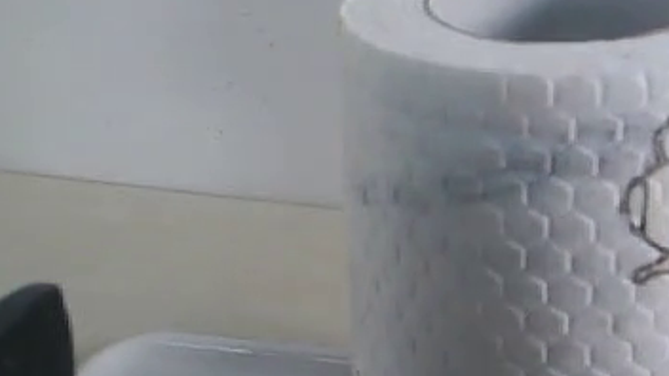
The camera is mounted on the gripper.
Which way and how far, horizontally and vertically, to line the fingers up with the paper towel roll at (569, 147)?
0.017 m right / 0.017 m up
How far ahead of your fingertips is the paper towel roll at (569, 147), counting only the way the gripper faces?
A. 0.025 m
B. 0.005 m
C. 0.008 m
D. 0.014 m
A
